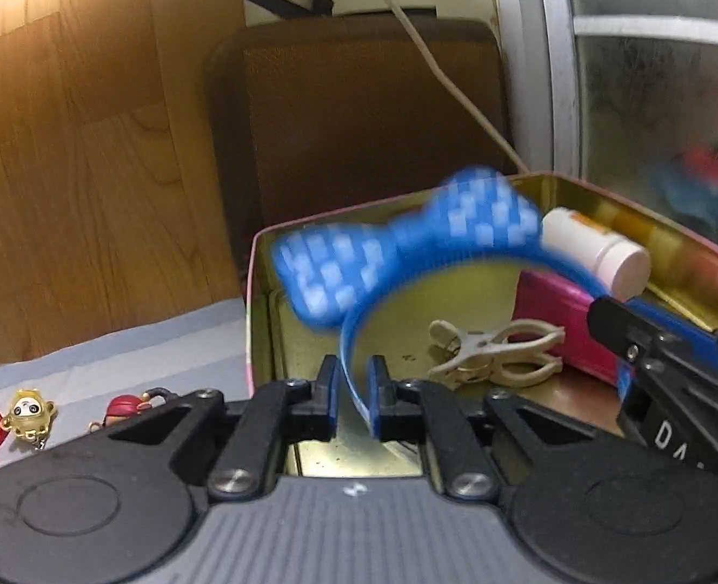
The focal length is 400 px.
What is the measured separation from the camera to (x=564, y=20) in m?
0.373

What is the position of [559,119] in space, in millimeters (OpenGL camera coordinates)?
(269, 226, -457)

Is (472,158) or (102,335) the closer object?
(102,335)

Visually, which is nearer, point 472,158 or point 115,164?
point 115,164

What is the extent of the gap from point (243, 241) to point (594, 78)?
465 mm

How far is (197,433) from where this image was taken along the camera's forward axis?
0.252ft

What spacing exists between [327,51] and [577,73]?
0.318 meters

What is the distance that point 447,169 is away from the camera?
1.458 feet

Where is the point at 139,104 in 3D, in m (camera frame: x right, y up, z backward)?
(-0.205, 0.173, -0.308)

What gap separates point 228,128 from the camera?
0.349 m

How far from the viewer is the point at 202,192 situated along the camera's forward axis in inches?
14.81

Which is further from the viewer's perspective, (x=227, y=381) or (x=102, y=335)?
(x=102, y=335)

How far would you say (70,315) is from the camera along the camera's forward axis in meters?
0.360

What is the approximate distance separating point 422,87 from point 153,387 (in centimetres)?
39.2

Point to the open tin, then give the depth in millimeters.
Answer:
[686,241], 223 millimeters

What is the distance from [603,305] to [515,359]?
8.8 cm

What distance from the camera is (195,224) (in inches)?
15.23

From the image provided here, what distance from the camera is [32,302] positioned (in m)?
0.334
